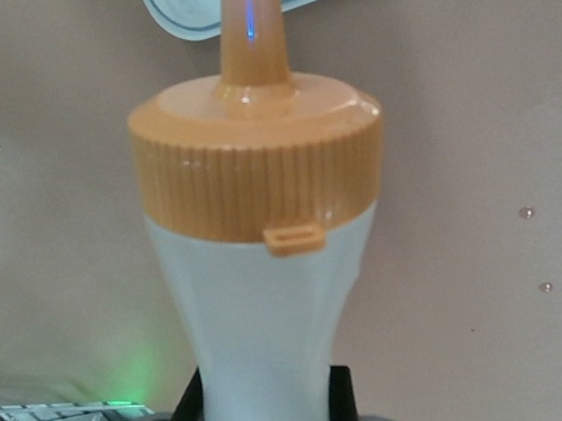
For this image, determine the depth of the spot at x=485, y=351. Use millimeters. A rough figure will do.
385 mm.

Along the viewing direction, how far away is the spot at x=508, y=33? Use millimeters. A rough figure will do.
237 mm.

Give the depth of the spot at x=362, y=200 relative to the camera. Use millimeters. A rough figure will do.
305 mm.

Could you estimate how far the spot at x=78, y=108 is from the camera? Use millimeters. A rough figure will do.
313 mm.

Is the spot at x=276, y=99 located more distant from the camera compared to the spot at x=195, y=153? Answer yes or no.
Yes.

